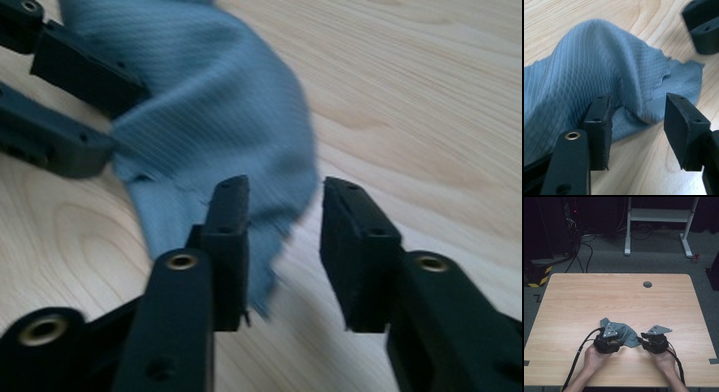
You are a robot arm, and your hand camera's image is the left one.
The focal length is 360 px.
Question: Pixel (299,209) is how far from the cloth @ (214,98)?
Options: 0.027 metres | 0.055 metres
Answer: 0.055 metres

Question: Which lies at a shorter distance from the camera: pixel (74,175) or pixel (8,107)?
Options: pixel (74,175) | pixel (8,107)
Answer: pixel (8,107)

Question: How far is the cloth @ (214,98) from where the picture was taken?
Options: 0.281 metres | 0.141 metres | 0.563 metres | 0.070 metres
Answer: 0.141 metres

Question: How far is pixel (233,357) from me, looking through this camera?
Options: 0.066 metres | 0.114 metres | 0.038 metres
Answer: 0.114 metres

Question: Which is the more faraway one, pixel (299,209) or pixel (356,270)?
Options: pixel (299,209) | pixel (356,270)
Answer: pixel (299,209)

